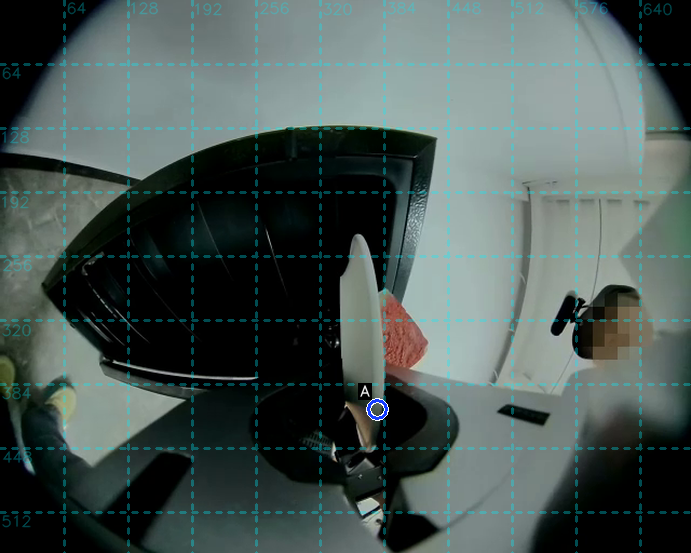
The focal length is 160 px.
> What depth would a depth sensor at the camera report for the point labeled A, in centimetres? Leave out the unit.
6.3
